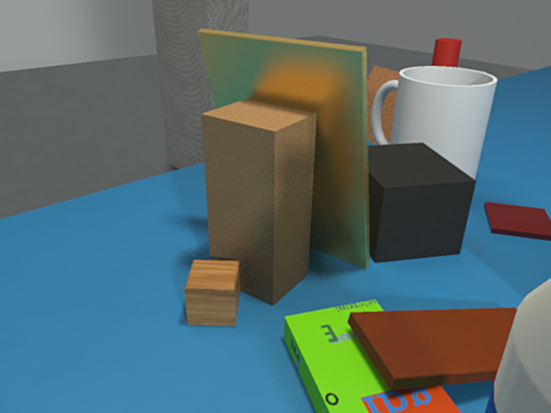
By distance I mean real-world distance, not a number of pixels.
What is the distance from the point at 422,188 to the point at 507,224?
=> 11 cm
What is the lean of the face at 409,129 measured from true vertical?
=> 0 deg
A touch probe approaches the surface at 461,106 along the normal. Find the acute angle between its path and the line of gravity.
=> 90 deg
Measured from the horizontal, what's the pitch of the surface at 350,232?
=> 75 deg
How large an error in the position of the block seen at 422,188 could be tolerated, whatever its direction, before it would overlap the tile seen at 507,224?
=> 4 cm
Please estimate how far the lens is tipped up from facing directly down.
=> 63 deg
